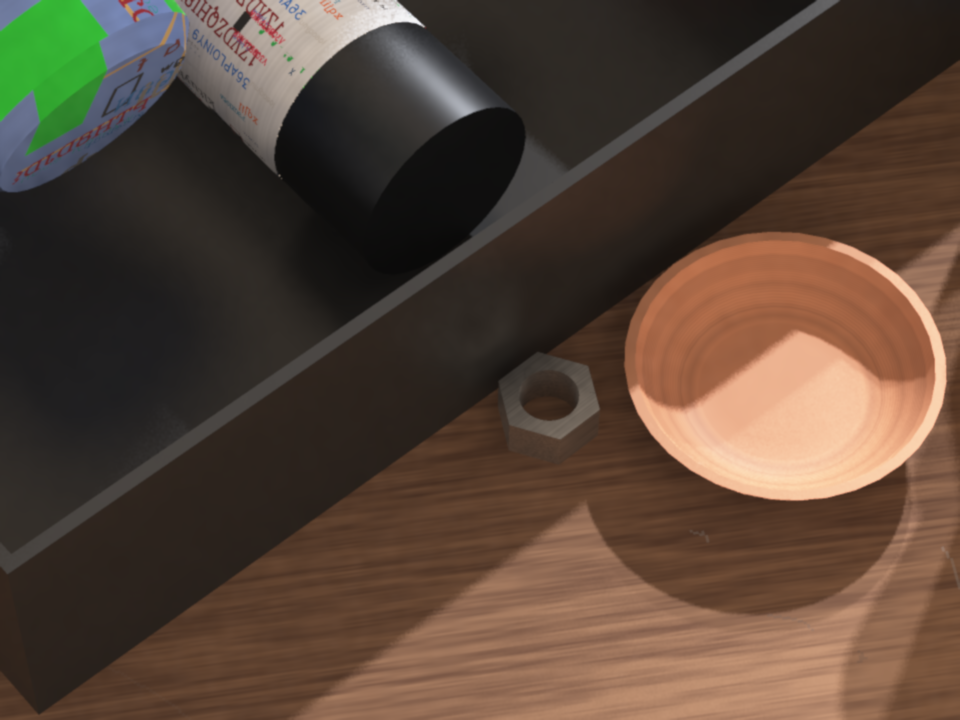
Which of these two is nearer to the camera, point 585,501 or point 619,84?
point 585,501

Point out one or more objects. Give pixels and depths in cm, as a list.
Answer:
- bowl (785, 366): 93.9 cm

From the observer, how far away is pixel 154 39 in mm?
887

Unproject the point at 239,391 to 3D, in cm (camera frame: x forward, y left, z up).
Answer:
(93.4, 6.8, -0.9)

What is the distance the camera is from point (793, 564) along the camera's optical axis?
0.908 m

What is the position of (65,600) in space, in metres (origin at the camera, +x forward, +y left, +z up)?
(0.848, 0.106, -0.062)

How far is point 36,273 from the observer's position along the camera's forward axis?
95.6 cm

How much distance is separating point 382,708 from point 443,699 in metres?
0.016

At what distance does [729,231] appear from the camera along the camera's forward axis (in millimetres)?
970

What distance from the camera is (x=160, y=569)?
2.861ft

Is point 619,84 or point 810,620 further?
point 619,84

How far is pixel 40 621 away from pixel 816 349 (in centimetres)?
24.0

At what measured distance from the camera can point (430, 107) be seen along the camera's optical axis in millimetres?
915

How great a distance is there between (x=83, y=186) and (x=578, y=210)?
0.532 ft

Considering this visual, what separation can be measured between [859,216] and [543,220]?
0.127 metres

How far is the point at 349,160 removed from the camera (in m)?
0.917

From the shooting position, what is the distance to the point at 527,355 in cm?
93.8
